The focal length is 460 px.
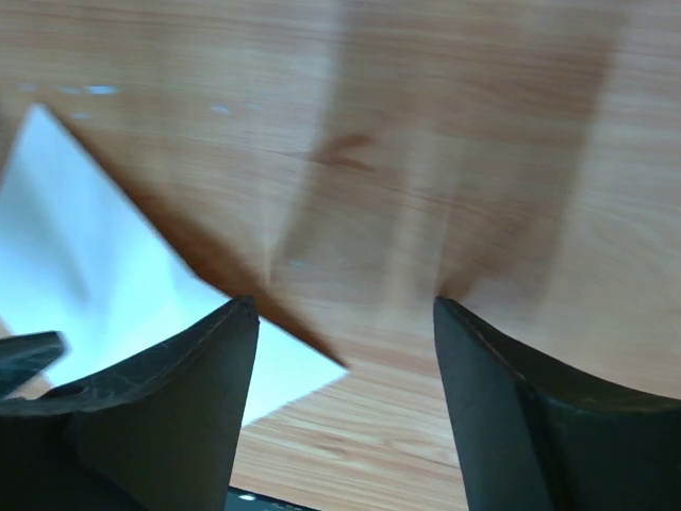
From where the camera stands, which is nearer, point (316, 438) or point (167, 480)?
point (167, 480)

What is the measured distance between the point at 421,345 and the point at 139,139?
0.379 feet

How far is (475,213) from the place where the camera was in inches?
5.07

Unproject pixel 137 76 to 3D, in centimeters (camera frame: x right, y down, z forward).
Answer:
(-5.8, -5.2, 13.2)

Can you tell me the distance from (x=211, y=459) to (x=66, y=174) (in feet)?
0.372

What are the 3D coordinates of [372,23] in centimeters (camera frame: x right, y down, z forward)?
(0.8, -5.6, 10.9)

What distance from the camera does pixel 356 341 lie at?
0.168 m

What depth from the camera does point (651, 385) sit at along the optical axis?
0.146 metres

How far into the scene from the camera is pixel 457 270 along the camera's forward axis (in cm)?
14.1

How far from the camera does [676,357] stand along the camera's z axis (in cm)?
13.8

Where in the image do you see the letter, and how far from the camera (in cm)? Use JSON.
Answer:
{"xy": [52, 249], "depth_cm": 17.7}

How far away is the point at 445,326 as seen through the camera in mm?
139

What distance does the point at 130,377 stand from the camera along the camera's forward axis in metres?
0.083

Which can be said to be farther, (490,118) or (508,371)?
(490,118)

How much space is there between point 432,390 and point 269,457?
0.101 metres

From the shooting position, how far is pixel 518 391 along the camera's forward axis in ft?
0.256

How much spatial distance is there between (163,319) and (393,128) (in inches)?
4.56
